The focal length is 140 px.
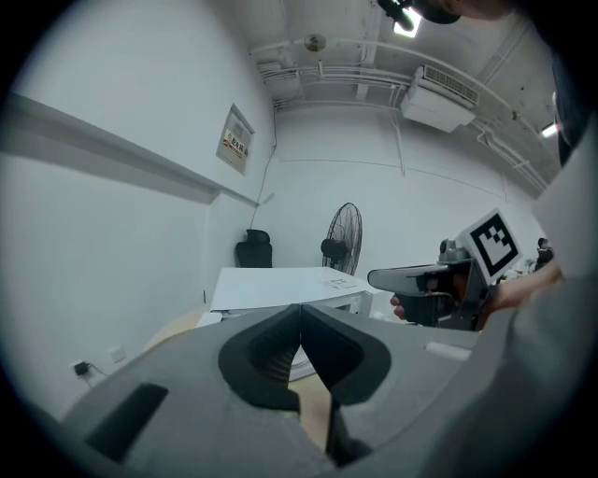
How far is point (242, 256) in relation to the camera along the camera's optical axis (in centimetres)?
133.3

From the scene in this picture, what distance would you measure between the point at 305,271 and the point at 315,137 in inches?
75.57

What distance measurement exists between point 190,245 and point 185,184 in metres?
0.456

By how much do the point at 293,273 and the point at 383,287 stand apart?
13.94 inches

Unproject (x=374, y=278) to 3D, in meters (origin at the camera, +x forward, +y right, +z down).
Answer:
(0.174, 0.103, 0.057)

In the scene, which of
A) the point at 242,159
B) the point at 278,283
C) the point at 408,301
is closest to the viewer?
the point at 408,301

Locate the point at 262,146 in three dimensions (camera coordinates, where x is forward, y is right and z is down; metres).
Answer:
(1.542, -0.440, -1.118)

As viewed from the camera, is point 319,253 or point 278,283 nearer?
point 278,283

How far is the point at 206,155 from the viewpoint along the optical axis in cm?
81.4

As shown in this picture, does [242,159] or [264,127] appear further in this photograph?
[264,127]

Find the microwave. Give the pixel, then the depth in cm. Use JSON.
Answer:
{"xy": [279, 279], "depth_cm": 40.0}

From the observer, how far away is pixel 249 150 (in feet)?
4.414

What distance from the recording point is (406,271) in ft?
0.462

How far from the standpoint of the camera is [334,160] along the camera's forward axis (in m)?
1.664

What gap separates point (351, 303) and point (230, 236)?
1.259 meters

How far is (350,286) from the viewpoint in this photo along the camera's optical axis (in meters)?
0.378

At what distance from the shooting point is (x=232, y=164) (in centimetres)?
113.4

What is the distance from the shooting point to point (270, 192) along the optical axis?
1.777m
